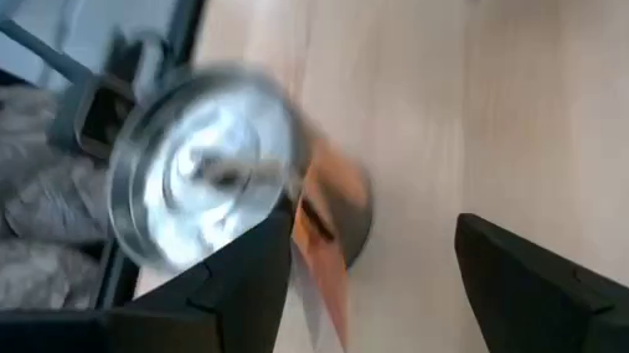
How far are the surface at [242, 240] and the surface at [622, 104] from each other?
Answer: 16.6 cm.
How far are the surface at [118, 297] and the surface at [365, 291] from each other?
Answer: 14.1 cm.
How far are the surface at [550, 21] and the surface at [166, 289] from each other?
Answer: 19.7 cm.
Camera-to-surface at [622, 104] range?
Answer: 15.8 cm.
Of the surface at [572, 352] and the surface at [118, 297], which has the smaller depth?
Answer: The surface at [572, 352].
Between the surface at [242, 240] and the surface at [166, 289], which is at greater depth?
Answer: The surface at [242, 240].
For this image, determine the depth of the surface at [365, 291].
Answer: 18.2 cm.
